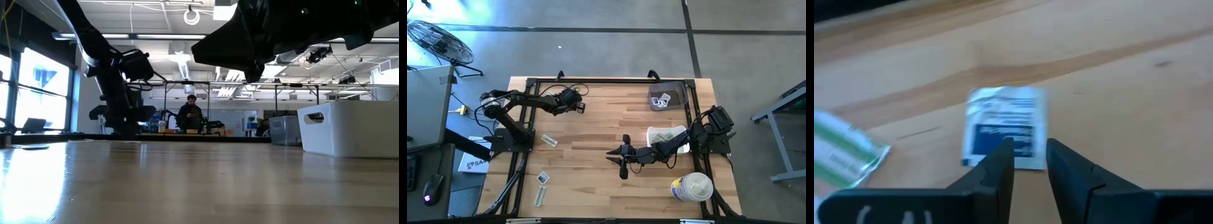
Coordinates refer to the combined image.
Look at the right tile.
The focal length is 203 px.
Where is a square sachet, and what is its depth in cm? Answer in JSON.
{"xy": [1003, 126], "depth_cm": 12.6}
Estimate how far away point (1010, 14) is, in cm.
15.1
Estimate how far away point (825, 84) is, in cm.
14.0
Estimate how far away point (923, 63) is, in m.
0.142
